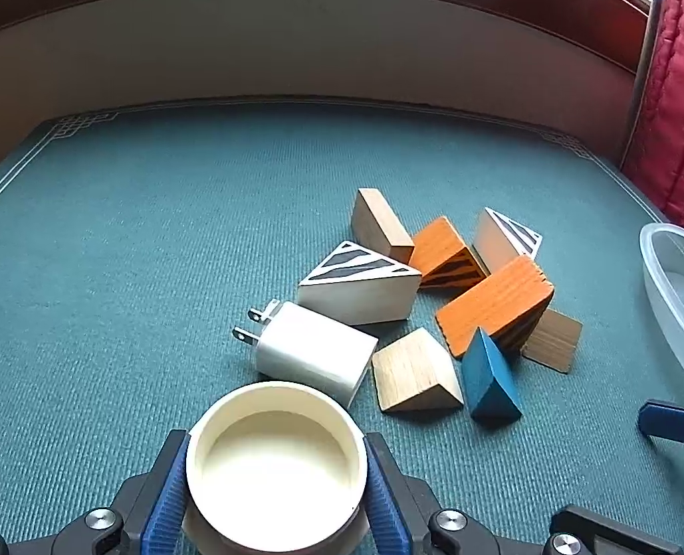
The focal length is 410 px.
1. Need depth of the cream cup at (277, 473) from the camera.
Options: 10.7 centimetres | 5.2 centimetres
10.7 centimetres
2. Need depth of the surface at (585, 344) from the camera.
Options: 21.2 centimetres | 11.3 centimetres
21.2 centimetres
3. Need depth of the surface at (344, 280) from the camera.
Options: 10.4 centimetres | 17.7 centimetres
17.7 centimetres
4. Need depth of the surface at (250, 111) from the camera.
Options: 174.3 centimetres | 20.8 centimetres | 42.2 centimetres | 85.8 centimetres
42.2 centimetres
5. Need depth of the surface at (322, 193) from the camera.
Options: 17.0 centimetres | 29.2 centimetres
29.2 centimetres
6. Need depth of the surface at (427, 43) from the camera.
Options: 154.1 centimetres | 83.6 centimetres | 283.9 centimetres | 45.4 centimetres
45.4 centimetres
